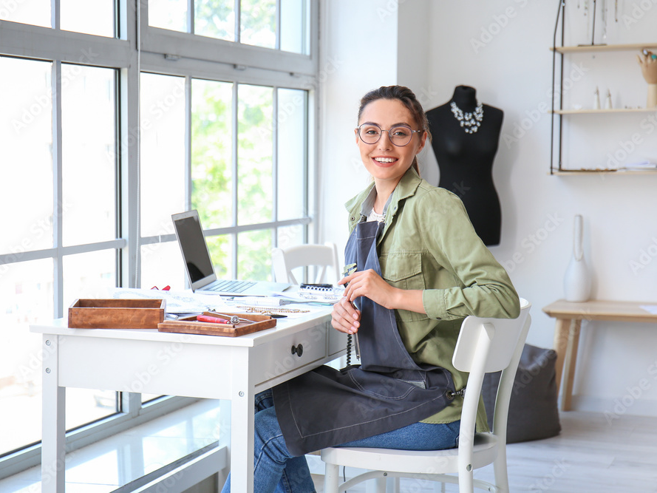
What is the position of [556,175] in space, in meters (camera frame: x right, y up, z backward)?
(1.20, 0.37, -3.92)

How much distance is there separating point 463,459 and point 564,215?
2.54 meters

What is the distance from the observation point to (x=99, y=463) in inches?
89.0

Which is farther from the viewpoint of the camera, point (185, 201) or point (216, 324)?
point (185, 201)

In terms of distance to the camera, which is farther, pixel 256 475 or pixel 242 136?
pixel 242 136

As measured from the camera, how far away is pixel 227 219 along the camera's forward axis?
306 centimetres

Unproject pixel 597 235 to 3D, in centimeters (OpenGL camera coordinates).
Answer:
(140, 6, -386)

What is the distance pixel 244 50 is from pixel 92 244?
3.83 ft

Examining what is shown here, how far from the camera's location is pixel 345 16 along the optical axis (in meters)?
3.68

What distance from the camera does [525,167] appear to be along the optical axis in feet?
13.0

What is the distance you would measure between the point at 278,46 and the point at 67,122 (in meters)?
1.39

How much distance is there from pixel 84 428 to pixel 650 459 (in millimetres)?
2224

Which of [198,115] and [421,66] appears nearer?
[198,115]

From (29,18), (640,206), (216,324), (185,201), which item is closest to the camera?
(216,324)

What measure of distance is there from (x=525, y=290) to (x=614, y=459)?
1.16m

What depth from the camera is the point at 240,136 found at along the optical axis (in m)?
3.14

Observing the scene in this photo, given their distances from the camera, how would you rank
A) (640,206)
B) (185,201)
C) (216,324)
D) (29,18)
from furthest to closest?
(640,206), (185,201), (29,18), (216,324)

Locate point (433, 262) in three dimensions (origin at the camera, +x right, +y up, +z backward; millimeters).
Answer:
(239, -37, -1705)

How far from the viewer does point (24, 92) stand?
2.11m

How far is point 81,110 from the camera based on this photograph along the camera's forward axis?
2.32 m

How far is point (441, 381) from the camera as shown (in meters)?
1.68

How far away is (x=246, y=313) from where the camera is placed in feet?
5.84

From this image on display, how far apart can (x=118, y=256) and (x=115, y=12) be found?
787 mm
